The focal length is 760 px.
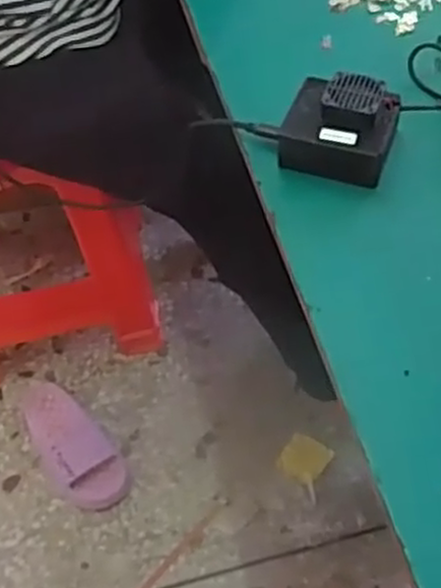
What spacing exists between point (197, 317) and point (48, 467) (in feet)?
1.284

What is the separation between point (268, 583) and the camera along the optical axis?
3.655 feet

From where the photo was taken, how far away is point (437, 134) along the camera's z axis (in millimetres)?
574

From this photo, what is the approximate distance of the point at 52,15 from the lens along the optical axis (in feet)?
2.756

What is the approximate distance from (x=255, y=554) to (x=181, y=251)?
62.6 centimetres

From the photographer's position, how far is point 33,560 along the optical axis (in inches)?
45.76

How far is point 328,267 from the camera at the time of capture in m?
0.509

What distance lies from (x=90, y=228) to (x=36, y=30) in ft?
1.183

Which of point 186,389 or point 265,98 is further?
point 186,389

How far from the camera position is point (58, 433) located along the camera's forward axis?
48.41 inches

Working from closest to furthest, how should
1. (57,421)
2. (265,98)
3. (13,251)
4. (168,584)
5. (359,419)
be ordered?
(359,419) < (265,98) < (168,584) < (57,421) < (13,251)

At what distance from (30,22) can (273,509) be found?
78.0cm

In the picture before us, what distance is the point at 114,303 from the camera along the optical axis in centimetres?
125.2

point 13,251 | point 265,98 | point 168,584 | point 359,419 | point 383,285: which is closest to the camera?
point 359,419

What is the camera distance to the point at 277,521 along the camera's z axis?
117.0 centimetres

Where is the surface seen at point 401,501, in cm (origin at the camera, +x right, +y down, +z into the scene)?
(9.7, 11.1, 40.4)

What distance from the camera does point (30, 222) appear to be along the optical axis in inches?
64.99

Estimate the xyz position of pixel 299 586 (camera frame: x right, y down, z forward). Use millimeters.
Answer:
(117, 429, 1115)

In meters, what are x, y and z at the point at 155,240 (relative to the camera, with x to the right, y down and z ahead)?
(-0.134, -0.109, 1.561)

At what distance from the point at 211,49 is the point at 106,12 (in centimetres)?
30.5

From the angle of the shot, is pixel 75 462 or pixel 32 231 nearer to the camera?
pixel 75 462

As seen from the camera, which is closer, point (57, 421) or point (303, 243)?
point (303, 243)

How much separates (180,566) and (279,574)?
148 millimetres
